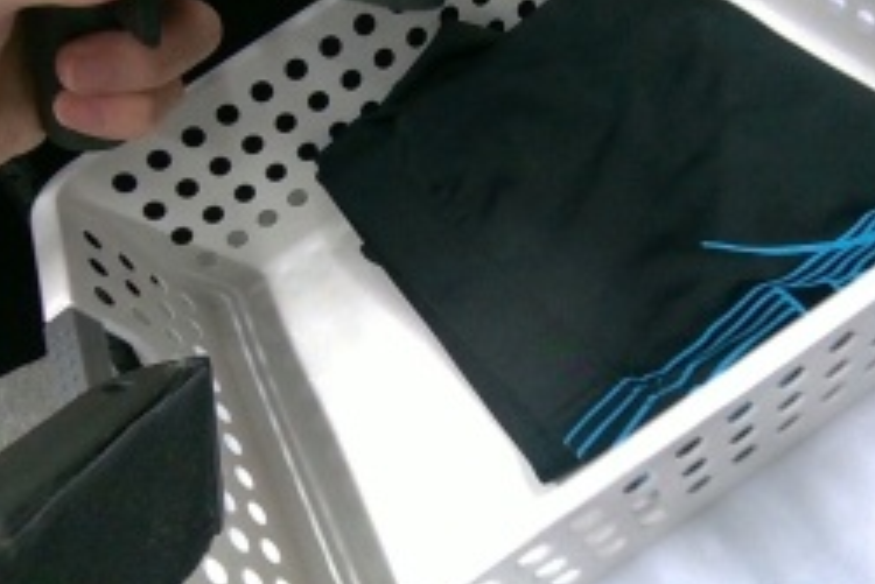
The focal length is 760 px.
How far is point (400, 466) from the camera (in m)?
0.26
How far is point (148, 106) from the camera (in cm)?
21.2
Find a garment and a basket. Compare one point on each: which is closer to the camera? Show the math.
Garment: pixel (631, 131), depth: about 28.3 cm
Basket: pixel (397, 547), depth: about 25.1 cm
Compare the depths: 25.1 < 28.3
Closer to the camera: basket
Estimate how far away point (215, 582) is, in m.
0.20
